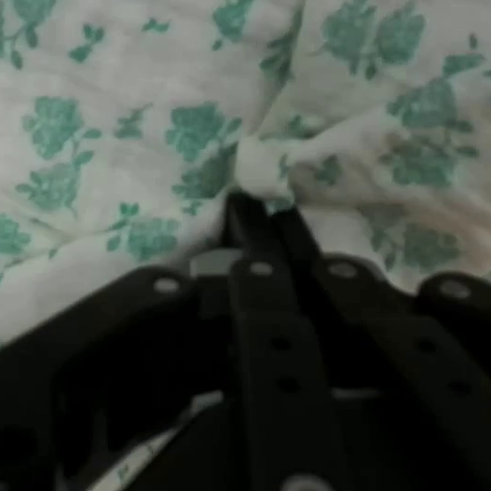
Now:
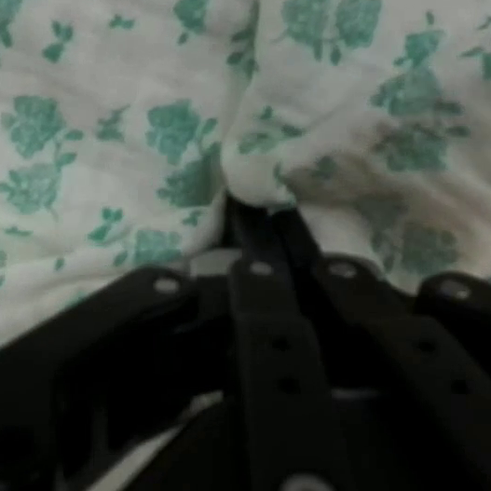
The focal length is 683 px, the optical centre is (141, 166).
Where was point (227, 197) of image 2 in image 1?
moved
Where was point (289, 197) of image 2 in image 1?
moved
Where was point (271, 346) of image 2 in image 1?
on the gripper
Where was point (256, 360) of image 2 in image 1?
on the gripper
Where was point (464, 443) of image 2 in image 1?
on the gripper
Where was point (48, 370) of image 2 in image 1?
on the gripper
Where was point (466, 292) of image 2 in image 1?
on the gripper
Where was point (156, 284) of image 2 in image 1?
on the gripper
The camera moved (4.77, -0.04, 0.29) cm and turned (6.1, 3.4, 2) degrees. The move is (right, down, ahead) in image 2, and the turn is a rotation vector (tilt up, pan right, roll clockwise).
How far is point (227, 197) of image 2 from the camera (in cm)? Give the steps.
Match in image 1: it moved, so can't triangulate
Depth by eye ≈ 16.2 cm
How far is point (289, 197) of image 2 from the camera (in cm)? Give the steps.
Match in image 1: it moved, so can't triangulate
Depth by eye ≈ 15.5 cm
